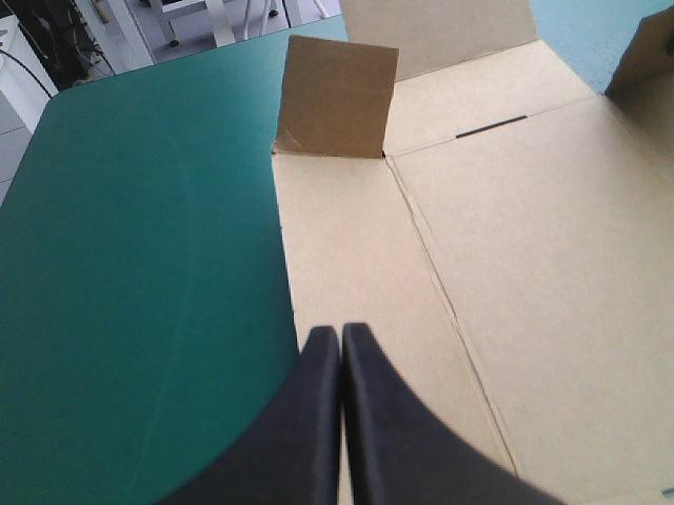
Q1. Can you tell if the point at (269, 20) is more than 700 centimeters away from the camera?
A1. No.

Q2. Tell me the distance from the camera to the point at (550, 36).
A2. 54.7 centimeters.

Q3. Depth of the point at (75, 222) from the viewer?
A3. 48.3 centimeters.

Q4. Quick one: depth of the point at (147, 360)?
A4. 35.5 centimeters.

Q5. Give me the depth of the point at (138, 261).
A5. 42.7 centimeters.

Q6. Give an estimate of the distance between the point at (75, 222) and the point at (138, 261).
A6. 10.1 centimeters.

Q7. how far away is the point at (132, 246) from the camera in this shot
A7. 44.3 centimeters.

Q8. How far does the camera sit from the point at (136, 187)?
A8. 50.2 centimeters.

